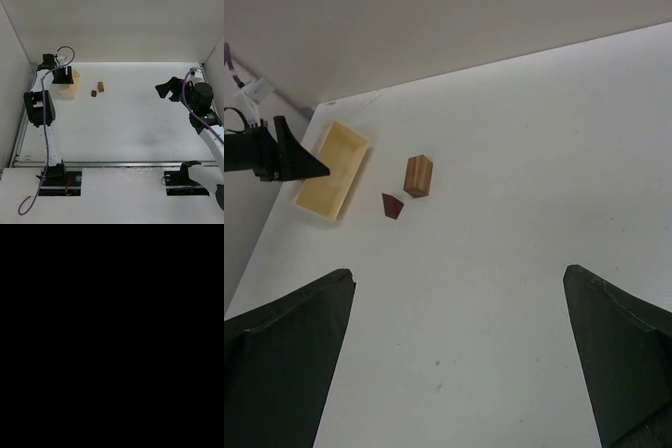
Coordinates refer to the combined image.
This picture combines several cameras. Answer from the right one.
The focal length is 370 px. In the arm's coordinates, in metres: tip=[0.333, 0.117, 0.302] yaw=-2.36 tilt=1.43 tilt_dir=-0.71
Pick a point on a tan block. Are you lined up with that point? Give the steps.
Tan block: at (418, 177)
Spot straight below the gripper: (604, 371)
Error right in the image ≈ -0.213 m
Error up in the image ≈ 0.293 m
Image right, in the arm's axes = (cos(yaw), sin(yaw)) = (cos(-2.36), sin(-2.36)) = (-0.710, -0.704)
Image up, in the arm's axes = (-sin(yaw), cos(yaw)) = (0.704, -0.710)
Move = error right × image right + error up × image up = -0.213 × (-0.710, -0.704) + 0.293 × (0.704, -0.710) = (0.358, -0.058) m
Target = tip + move = (0.333, 0.117) + (0.358, -0.058) = (0.691, 0.059) m
Length of the move = √(0.358² + (-0.058)²) = 0.363 m
Lined up (within 0.02 m)? 0.363 ≥ 0.02, so no
